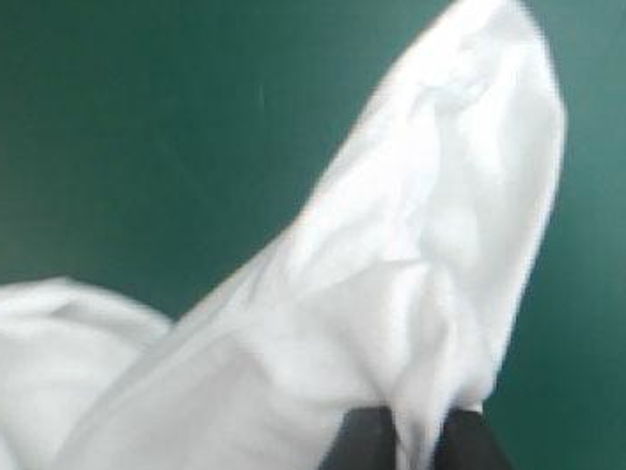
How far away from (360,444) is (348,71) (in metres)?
0.127

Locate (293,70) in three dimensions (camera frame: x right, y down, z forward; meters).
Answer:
(-0.005, -0.041, 0.218)

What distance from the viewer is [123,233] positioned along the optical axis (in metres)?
0.230

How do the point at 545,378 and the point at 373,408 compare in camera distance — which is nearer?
the point at 373,408

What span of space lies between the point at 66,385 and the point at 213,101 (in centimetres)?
7.7

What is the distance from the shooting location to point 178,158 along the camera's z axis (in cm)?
22.5

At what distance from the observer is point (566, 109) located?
20.3 cm

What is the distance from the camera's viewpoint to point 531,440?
209 mm

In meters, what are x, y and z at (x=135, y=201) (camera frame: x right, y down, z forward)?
(-0.045, -0.009, 0.228)

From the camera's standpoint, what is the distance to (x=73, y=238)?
23.3 cm

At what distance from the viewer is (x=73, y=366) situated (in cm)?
21.5

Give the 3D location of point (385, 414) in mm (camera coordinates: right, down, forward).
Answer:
(10, 24, 116)

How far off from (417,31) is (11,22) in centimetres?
10.4

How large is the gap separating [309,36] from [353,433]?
0.428 feet

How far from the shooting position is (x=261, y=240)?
0.222m

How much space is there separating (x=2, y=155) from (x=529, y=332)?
0.463 feet

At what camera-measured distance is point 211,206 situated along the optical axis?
22.4 centimetres

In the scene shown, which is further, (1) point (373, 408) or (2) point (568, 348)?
(2) point (568, 348)

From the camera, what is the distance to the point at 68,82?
231 mm

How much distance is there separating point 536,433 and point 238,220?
9.0 cm
